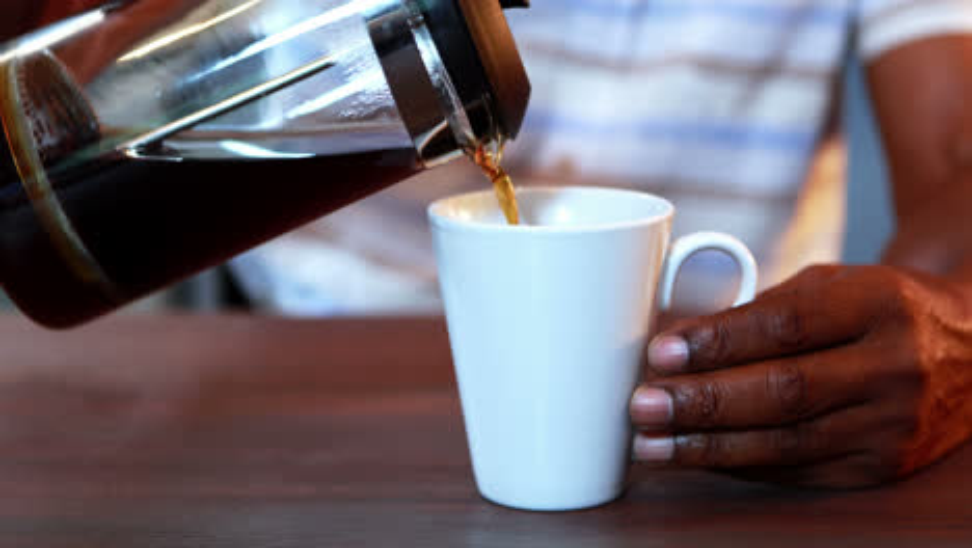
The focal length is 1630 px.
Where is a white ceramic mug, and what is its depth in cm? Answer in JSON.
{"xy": [557, 333], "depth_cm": 56.0}
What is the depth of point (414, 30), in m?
0.542
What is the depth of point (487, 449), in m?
0.589
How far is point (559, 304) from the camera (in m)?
0.556
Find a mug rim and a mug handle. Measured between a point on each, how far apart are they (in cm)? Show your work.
Mug rim: pixel (549, 229), depth ≈ 54.4 cm
Mug handle: pixel (709, 245), depth ≈ 59.2 cm
Difference in the image plane ≈ 6.0 cm
Depth difference = 59.2 - 54.4 = 4.8 cm
Distance = √(difference in the image plane² + depth difference²) = √(6.0² + 4.8²) = 7.7 cm
